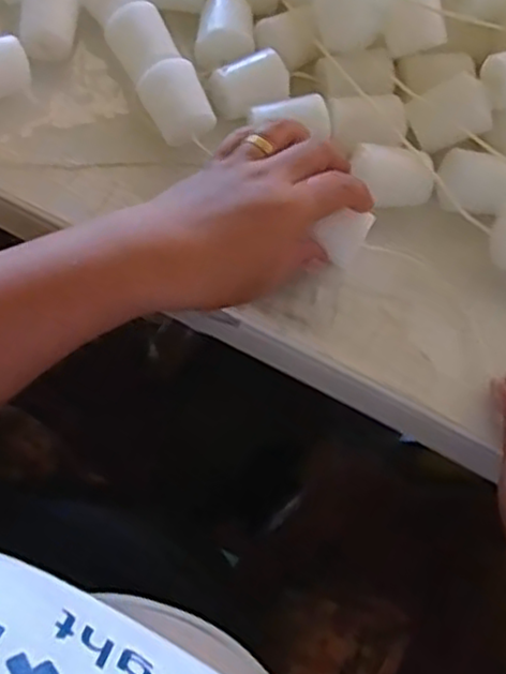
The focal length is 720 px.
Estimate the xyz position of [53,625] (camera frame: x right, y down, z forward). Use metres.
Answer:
(-0.070, 0.097, 0.261)

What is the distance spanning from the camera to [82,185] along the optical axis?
413 mm

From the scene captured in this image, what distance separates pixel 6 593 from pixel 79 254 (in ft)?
0.473

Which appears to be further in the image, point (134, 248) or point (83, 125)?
point (83, 125)

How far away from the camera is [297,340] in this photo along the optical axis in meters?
0.411

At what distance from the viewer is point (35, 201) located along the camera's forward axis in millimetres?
413

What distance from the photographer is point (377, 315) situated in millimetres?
422

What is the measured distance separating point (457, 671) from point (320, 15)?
414 millimetres

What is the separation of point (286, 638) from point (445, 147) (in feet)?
1.047

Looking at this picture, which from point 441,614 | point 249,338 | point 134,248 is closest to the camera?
point 134,248

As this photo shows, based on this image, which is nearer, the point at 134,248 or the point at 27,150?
the point at 134,248

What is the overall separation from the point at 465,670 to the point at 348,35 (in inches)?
15.73

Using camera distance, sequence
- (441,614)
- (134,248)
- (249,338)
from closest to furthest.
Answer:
(134,248), (249,338), (441,614)

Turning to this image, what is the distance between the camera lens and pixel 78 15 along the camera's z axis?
449 mm

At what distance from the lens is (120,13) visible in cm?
42.3

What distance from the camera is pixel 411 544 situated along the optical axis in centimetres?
56.7

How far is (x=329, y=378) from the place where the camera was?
0.416m

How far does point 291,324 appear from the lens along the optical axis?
1.349 ft

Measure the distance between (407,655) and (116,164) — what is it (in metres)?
0.351

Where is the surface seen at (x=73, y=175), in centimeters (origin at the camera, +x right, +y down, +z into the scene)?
(-10.8, -9.8, 41.5)

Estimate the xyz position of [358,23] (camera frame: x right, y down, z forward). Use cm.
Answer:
(6.7, -19.8, 43.9)

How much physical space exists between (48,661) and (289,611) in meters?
0.280

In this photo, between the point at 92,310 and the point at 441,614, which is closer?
the point at 92,310
